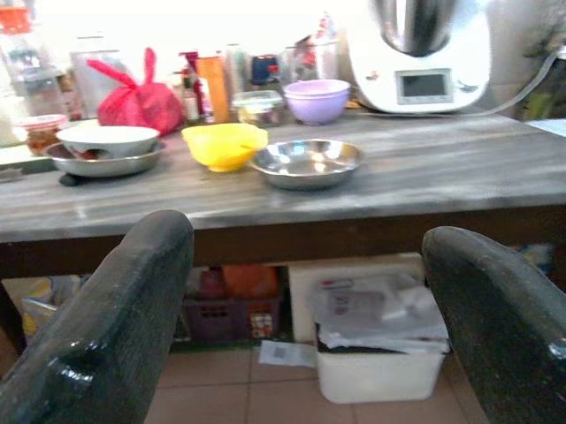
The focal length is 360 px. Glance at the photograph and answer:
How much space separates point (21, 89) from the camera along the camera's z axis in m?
0.762

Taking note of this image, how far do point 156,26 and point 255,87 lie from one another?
0.299 metres

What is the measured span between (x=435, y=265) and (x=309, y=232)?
0.342m

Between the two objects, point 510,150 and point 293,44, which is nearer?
point 510,150

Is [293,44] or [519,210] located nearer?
[519,210]

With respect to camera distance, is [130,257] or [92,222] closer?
[130,257]

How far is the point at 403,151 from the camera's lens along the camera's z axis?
1.880ft

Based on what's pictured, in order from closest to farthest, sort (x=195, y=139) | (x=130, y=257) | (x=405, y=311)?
1. (x=130, y=257)
2. (x=195, y=139)
3. (x=405, y=311)

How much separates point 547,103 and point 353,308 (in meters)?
0.715

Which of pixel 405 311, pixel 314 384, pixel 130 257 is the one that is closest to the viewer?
pixel 130 257

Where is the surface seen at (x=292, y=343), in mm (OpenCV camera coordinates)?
(18, 413, 1114)

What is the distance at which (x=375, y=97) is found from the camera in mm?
770

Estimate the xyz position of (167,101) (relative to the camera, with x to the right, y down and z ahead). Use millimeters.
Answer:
(-254, -235, 764)

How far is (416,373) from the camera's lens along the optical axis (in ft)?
2.841

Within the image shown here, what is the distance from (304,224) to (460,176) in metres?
0.222

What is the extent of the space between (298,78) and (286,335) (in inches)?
30.45

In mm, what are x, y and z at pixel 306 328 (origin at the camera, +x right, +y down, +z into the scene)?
(60, 353, 1076)

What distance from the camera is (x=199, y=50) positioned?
93.5 centimetres

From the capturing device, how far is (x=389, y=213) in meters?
0.419

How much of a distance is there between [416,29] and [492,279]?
0.814m

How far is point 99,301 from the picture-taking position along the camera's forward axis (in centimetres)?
6.1

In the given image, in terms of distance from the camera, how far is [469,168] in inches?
19.50

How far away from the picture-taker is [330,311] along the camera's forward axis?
0.894 m
